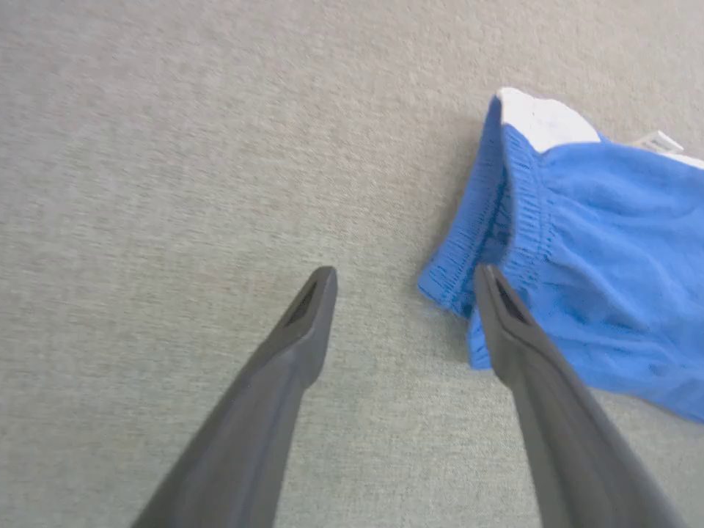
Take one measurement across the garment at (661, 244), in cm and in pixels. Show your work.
True size: about 13.8 cm
Edge pixels: (608, 390), (694, 158)
Size in the image = sqrt((694 - 608)^2 + (390 - 158)^2) = 247 px
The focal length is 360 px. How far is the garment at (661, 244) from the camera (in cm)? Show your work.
Distance = focal length * true size / size in the image = 360 * 13.8 / 247 = 20.1 cm
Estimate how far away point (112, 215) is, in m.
0.153
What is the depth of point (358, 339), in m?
0.172
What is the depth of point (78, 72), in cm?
16.1
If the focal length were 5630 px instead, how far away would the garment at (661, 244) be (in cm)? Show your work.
Distance = focal length * true size / size in the image = 5630 * 13.8 / 247 = 314.6 cm
